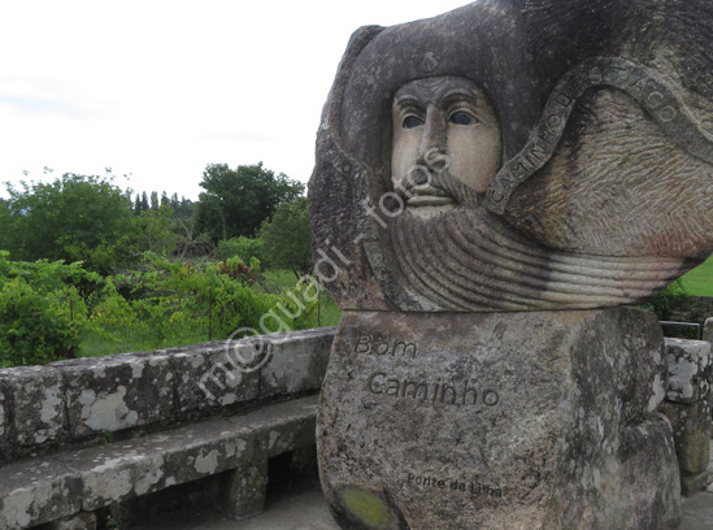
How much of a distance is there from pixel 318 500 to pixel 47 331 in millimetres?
2006

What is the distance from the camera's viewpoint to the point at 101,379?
125 inches

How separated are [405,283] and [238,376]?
43.7 inches

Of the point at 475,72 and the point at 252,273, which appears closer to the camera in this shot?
the point at 475,72

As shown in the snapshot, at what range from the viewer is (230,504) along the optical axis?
11.3 feet

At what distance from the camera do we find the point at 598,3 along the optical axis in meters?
2.81

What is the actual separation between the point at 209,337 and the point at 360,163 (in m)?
3.52

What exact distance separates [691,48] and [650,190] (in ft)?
1.83

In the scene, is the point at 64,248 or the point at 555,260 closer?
the point at 555,260

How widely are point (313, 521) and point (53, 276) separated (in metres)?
3.12

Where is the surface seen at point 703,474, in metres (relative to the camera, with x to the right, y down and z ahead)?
(1.94, 1.18, 4.04)

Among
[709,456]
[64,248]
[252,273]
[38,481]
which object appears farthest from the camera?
[64,248]

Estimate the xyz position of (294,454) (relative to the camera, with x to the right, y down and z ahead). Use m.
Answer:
(-0.35, 1.05, 3.89)

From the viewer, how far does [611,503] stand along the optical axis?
296 centimetres

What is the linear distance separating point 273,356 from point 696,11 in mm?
2529

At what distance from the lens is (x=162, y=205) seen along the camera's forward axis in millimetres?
16442

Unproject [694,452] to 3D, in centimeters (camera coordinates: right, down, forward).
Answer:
(186, 104, 399)

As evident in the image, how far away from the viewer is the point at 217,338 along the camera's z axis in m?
6.54

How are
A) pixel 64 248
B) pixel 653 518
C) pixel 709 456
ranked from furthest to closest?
pixel 64 248
pixel 709 456
pixel 653 518

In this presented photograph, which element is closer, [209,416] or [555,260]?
[555,260]

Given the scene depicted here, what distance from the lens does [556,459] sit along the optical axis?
2660 mm

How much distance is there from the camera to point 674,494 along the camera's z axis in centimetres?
336

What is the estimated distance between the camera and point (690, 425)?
13.2 feet
